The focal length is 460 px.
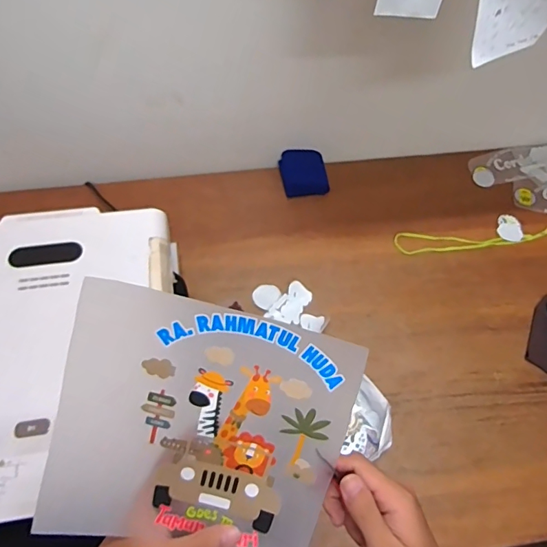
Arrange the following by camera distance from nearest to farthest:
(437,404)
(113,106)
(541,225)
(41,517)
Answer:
(41,517) → (437,404) → (113,106) → (541,225)

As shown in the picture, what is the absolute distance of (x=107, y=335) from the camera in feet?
1.083

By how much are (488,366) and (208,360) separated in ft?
2.504

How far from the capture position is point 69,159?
1066 millimetres

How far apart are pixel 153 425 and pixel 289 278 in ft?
2.230

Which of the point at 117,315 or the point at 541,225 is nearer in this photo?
the point at 117,315

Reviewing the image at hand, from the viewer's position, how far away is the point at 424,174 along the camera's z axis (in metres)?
1.191

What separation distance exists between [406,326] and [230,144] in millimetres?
603

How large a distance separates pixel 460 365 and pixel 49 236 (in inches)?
32.46

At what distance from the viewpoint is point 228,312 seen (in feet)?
1.073

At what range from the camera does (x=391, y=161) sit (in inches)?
47.89

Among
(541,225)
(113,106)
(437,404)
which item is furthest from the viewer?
(541,225)

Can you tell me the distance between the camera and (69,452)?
33.0 cm

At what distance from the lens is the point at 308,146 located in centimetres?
116.5

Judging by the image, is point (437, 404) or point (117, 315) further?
point (437, 404)

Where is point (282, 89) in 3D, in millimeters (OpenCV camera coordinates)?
(22, -420, 1078)

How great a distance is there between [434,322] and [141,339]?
0.765 meters

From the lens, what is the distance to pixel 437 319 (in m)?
0.958

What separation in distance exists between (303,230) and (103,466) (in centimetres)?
80.9

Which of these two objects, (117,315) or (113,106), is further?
(113,106)

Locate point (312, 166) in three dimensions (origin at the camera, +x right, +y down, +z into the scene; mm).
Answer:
(100, -266, 1157)

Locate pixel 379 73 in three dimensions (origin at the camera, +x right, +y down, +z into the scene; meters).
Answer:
(0.244, -0.454, 1.068)

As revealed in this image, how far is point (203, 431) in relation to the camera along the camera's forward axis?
0.342m
